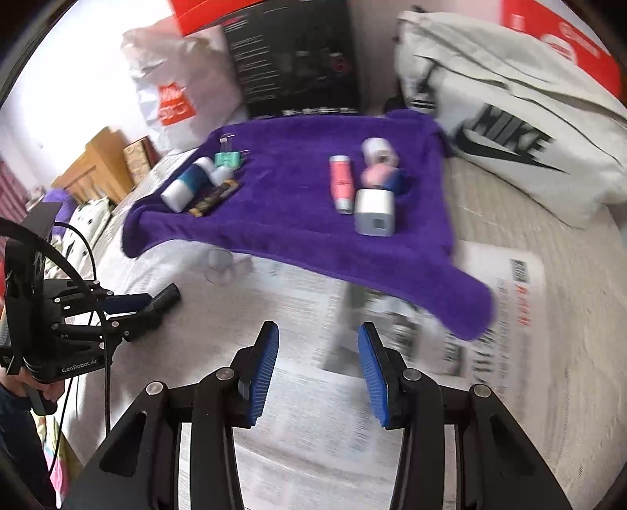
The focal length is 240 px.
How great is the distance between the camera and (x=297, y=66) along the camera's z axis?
0.28 metres

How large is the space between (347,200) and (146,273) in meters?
0.24

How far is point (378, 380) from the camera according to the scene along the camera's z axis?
78mm

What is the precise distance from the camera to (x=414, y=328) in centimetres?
15.4

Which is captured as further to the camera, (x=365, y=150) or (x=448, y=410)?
(x=365, y=150)

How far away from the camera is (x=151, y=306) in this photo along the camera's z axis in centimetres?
18.6

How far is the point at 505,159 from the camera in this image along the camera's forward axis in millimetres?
188

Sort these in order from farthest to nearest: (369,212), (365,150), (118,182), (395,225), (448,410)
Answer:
(118,182) → (365,150) → (395,225) → (369,212) → (448,410)

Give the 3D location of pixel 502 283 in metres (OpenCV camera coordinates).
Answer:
(0.145, 0.013, 0.150)

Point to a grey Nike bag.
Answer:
(510,118)

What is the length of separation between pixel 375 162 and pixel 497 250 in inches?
5.87

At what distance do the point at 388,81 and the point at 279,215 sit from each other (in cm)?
34.9

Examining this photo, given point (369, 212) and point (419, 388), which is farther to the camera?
point (369, 212)

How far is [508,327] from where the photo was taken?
5.22 inches

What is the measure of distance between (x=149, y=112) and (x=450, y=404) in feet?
1.90

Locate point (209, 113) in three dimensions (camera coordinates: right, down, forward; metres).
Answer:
(-0.193, -0.270, 0.330)

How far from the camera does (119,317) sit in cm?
15.3

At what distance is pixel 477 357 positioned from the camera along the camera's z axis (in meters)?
0.13
